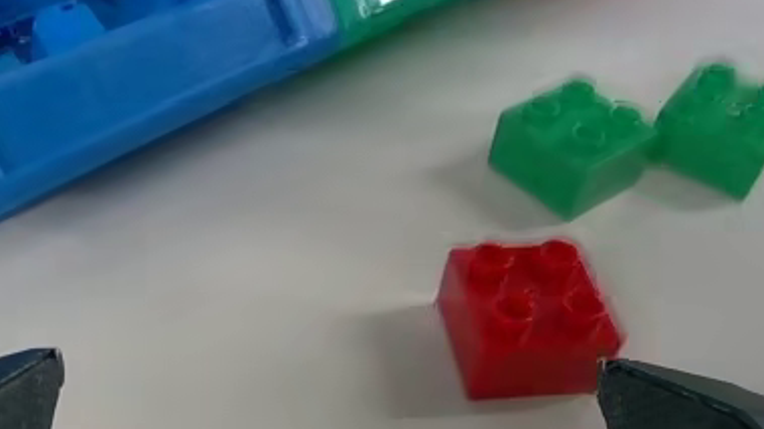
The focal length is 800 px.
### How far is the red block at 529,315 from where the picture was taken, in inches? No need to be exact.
~7 inches

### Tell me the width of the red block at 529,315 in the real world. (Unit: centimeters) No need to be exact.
~4 centimeters

